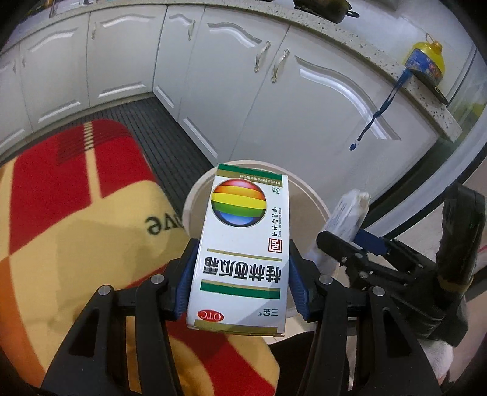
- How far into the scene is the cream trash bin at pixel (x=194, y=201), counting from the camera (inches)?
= 10.3
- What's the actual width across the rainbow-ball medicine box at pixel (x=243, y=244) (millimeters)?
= 50
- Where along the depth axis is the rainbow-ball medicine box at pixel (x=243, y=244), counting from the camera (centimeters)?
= 9.9
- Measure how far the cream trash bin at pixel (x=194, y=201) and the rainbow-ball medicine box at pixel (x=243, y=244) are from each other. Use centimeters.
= 17.6
